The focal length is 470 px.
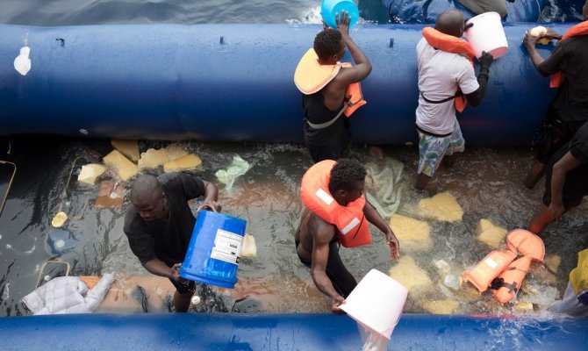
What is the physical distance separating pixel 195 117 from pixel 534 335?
273 centimetres

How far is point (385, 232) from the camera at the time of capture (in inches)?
106

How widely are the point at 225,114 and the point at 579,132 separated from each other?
7.88ft

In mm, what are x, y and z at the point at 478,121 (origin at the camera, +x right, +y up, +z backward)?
(1395, 408, -3568)

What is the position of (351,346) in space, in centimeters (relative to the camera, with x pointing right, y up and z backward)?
(28, -83, -229)

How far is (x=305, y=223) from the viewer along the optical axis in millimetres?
2586

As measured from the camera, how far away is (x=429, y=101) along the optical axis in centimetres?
320

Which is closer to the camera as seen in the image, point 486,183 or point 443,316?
point 443,316

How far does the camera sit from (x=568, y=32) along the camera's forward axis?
2975 millimetres

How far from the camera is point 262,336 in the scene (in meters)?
2.36

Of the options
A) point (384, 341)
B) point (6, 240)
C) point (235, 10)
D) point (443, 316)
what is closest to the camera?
point (384, 341)

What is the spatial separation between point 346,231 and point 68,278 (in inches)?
79.9

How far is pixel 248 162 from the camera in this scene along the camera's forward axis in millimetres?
4023

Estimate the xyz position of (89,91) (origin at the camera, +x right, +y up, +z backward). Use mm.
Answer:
(-1593, 652, -3674)

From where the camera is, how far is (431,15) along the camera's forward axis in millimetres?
4320

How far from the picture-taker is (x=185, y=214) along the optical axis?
102 inches

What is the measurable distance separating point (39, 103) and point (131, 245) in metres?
2.00

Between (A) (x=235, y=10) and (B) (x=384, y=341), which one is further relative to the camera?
(A) (x=235, y=10)

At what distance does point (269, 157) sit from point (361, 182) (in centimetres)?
186

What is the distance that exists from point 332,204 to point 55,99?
102 inches

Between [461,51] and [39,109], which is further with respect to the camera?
[39,109]

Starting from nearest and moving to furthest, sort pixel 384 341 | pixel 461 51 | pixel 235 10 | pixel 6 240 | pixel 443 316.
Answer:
pixel 384 341, pixel 443 316, pixel 461 51, pixel 6 240, pixel 235 10

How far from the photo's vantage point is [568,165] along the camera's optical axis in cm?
276
